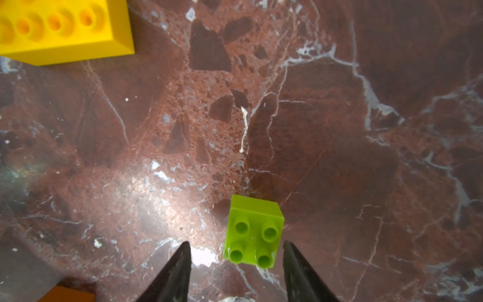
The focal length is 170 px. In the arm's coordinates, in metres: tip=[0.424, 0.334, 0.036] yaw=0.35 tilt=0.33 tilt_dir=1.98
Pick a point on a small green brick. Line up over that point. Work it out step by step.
Small green brick: at (253, 233)
Spot straight below the gripper: (237, 245)
Offset right in the picture ≈ 0.010 m
Offset up in the picture ≈ 0.006 m
Picture right, in the arm's axes = (cos(yaw), sin(yaw)) = (cos(0.35), sin(0.35)) = (0.939, 0.343)
Picture up, in the arm's axes = (-sin(yaw), cos(yaw)) = (-0.343, 0.939)
Move = offset right × picture right + offset up × picture up = 0.010 × (0.939, 0.343) + 0.006 × (-0.343, 0.939) = (0.007, 0.009) m
New position = tip + move = (0.424, 0.334) + (0.007, 0.009) = (0.431, 0.343) m
Length of the move = √(0.007² + 0.009²) = 0.011 m
Lined up to begin with (within 0.02 m)? 0.011 < 0.02, so yes
